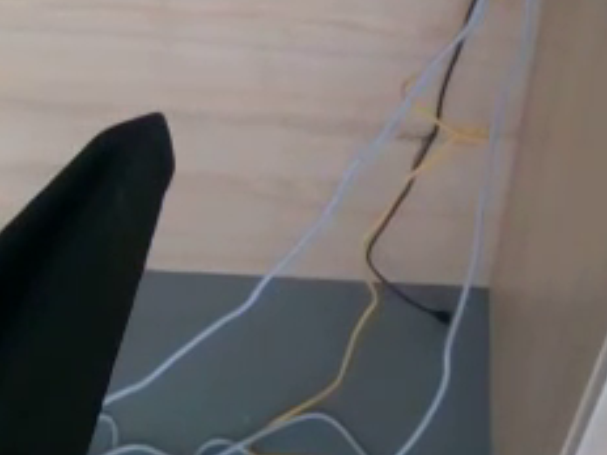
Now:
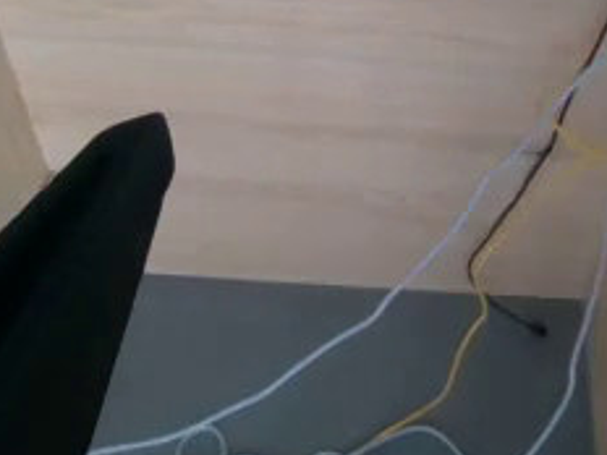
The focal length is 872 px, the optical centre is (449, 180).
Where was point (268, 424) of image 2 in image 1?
[159, 412]
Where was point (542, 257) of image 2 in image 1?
[443, 244]
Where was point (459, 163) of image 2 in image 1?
[346, 149]
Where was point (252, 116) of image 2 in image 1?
[135, 103]
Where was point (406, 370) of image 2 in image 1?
[305, 357]
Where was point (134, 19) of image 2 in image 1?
[4, 6]
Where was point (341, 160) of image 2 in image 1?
[229, 147]
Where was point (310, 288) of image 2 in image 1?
[215, 277]
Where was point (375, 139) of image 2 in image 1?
[259, 125]
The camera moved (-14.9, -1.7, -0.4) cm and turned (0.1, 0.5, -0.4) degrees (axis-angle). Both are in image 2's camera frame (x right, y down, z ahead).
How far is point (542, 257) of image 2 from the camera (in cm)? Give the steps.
Same point in image 1: (443, 244)
Lens distortion: small
With the camera's turn undone = (443, 244) rotated by (-0.1, -0.5, 0.4) degrees = (435, 245)
Shift in x = 435 - 542 = -107 px
Pixels from centre = 435 - 449 = -14 px
Depth = (focal length * move right - pixels from centre * move ahead) / shift = (872 * (-14.9) - (-14) * (-0.4)) / (-107) = (-12992.8 - 5.6) / (-107) = -12998.4 / (-107) = 121.5 cm
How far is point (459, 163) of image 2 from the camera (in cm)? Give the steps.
Same point in image 1: (346, 149)
Lens distortion: small
With the camera's turn undone = (346, 149) rotated by (-0.1, -0.5, 0.4) degrees = (338, 150)
Shift in x = 338 - 459 = -121 px
Pixels from centre = 338 - 449 = -111 px
Depth = (focal length * move right - pixels from centre * move ahead) / shift = (872 * (-14.9) - (-111) * (-0.4)) / (-121) = (-12992.8 - 44.4) / (-121) = -13037.2 / (-121) = 107.7 cm
